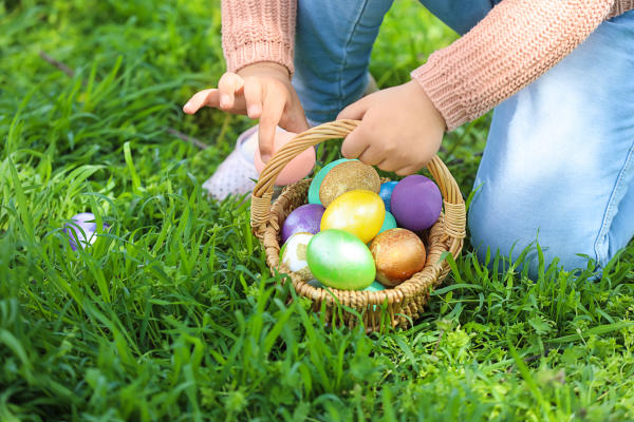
<question>What depth would a depth sensor at the camera report for the yellow egg seen at <356, 214>? Report lengths in cm. Roughly is fine. Say it as you would aloud.</question>
<answer>seventy-four centimetres</answer>
<question>Could you tell me the width of the wicker basket? Report lengths in cm. Roughly is fine. Say it as you would aloud.</question>
<answer>sixteen centimetres</answer>
<question>Measure the width of the pink egg seen at <292, 167> from the image. Report lengths in cm. Roughly is fine. Say it as you would aloud.</question>
<answer>five centimetres</answer>
<question>Could you tell me the width of the easter egg seen at <340, 261>? Report lengths in cm. Roughly is fine. Say it as you would aloud.</question>
<answer>four centimetres</answer>
<question>What does the yellow egg seen at <356, 214> measure across? Report lengths in cm. Roughly is fine. Say it as you would aloud.</question>
<answer>four centimetres</answer>
